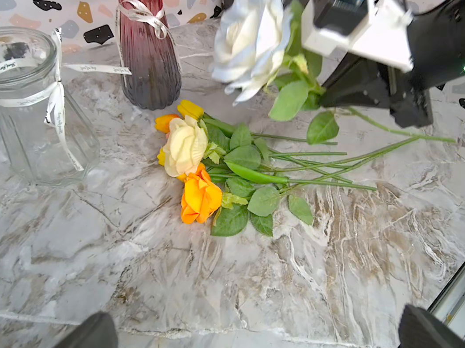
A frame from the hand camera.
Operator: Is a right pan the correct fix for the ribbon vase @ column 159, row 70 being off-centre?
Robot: No
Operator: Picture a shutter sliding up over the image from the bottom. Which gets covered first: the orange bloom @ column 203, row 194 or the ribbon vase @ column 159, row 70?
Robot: The orange bloom
